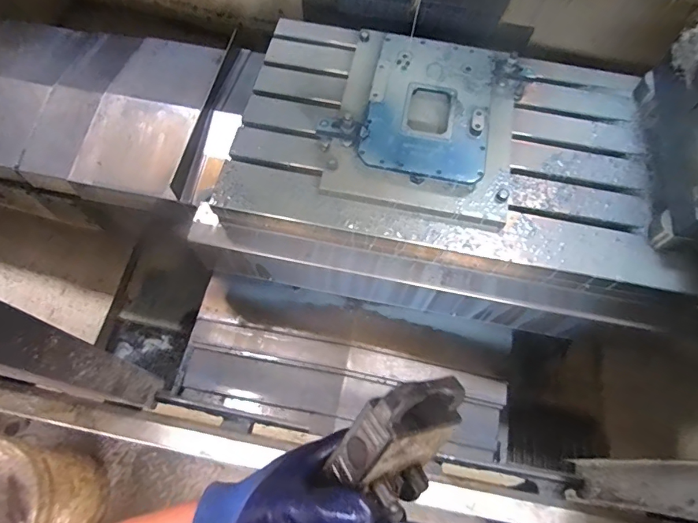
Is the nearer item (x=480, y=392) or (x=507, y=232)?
(x=507, y=232)

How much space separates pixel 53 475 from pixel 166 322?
1.710 ft

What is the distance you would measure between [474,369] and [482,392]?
5.9cm

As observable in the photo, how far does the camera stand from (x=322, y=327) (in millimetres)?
1168

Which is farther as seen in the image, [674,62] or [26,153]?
[26,153]

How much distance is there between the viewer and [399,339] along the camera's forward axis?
1137mm

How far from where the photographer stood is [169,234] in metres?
1.383

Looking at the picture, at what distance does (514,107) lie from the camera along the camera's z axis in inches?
39.52

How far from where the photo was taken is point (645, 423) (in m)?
1.195

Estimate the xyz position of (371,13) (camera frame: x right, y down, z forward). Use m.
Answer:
(0.079, -0.861, 1.524)

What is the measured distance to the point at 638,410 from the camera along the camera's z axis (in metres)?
1.211

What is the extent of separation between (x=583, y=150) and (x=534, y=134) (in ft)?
0.380

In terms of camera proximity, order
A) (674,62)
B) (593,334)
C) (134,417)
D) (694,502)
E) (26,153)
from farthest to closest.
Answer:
(593,334) → (26,153) → (674,62) → (134,417) → (694,502)

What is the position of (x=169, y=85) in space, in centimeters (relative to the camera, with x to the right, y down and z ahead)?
(-47.7, -46.7, 116.7)

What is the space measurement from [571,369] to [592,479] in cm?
60.4

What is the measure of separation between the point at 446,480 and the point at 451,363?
0.350 metres

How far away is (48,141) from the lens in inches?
44.41

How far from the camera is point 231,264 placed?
1187 millimetres

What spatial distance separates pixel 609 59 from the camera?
1.544 m

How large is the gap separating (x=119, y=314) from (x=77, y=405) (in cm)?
62.3

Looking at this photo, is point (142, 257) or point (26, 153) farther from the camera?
point (142, 257)

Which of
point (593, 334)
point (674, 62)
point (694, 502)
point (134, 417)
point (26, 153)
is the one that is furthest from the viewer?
point (593, 334)

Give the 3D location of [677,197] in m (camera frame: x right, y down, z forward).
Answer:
(0.649, -0.126, 0.867)
